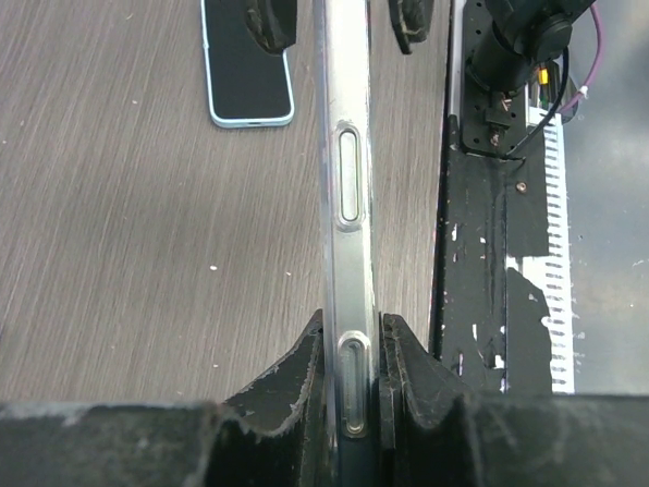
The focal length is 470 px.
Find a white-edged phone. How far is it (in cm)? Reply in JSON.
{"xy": [248, 82], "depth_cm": 44.2}
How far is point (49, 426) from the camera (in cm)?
3.2
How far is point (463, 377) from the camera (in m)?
0.41
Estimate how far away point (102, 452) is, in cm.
3.1
